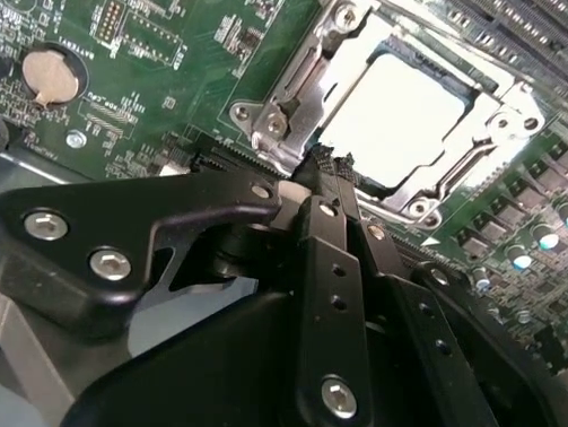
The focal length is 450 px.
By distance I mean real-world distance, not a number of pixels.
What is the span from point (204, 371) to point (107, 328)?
0.02 m

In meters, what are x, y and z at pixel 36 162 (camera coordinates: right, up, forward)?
(-0.103, 0.021, 0.186)

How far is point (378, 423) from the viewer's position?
0.07 m

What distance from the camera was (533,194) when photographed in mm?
177

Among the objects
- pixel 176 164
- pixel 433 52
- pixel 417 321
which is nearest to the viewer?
pixel 417 321

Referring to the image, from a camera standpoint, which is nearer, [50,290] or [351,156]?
[50,290]

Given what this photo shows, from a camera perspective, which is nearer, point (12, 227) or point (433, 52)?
point (12, 227)

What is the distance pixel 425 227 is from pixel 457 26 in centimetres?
8.5

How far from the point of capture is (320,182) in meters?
0.14

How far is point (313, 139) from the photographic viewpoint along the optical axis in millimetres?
168

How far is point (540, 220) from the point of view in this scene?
0.19m

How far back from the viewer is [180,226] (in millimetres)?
89

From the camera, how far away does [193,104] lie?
170 mm

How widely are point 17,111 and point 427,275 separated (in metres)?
0.17

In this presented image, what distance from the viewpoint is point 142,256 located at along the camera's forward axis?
75 mm

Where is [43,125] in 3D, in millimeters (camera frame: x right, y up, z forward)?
(-96, 35, 180)

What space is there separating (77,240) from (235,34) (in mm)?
106

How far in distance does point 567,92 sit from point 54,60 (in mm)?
183

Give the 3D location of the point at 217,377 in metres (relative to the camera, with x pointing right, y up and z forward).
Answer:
(-0.010, -0.024, 0.066)

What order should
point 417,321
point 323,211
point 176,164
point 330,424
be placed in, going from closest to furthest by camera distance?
point 330,424 → point 417,321 → point 323,211 → point 176,164

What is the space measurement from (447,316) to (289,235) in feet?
0.14

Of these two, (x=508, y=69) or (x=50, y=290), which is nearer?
(x=50, y=290)

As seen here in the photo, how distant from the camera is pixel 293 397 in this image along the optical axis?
0.202ft
